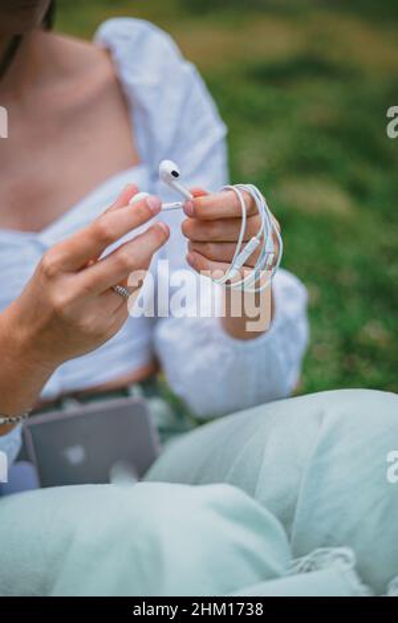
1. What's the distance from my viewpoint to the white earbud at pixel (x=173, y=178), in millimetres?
1063mm.
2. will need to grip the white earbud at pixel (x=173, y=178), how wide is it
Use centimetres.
1.5cm.
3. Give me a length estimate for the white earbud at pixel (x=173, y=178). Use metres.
0.037m.
